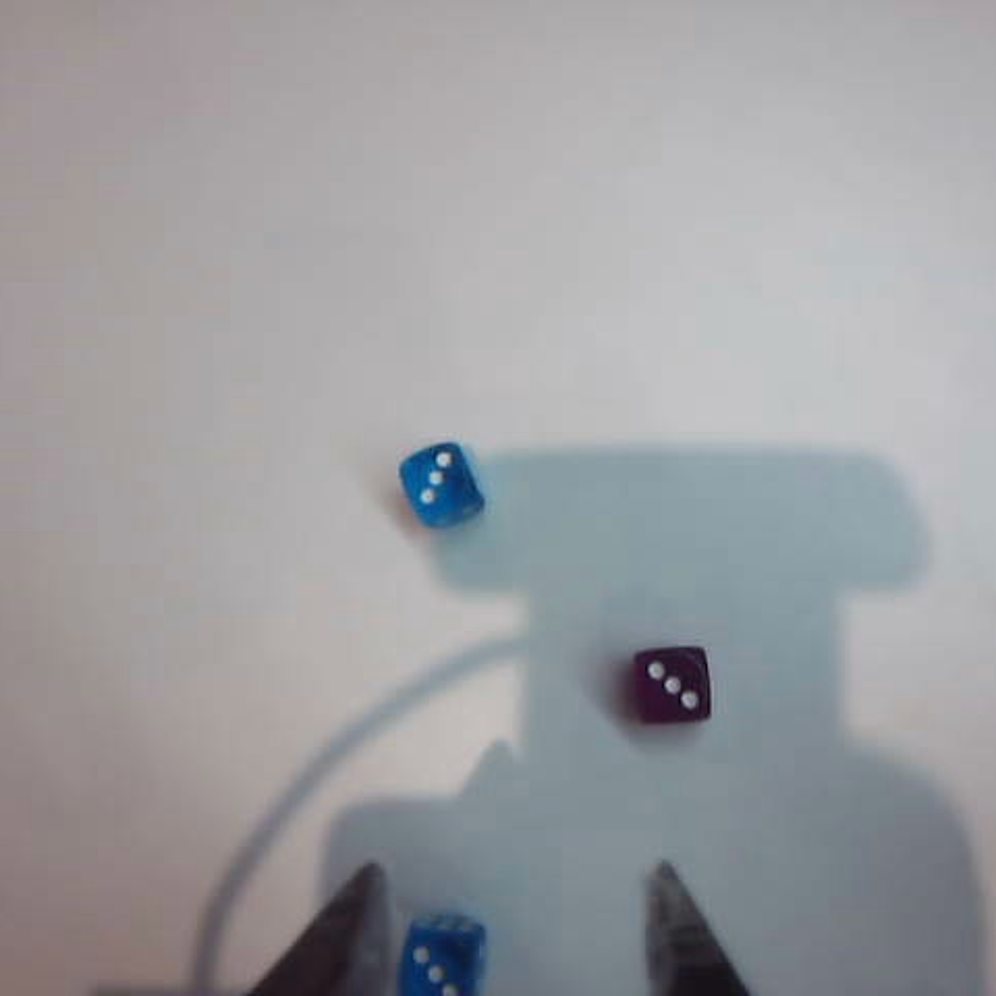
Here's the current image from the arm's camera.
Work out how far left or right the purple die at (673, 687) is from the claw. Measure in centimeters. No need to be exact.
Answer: My estimate is 2 centimeters right.
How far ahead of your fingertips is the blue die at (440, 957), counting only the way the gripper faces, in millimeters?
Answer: 23 millimeters more.
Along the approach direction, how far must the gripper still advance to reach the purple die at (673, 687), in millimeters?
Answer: It's 51 millimeters.
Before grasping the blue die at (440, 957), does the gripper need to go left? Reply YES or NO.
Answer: YES
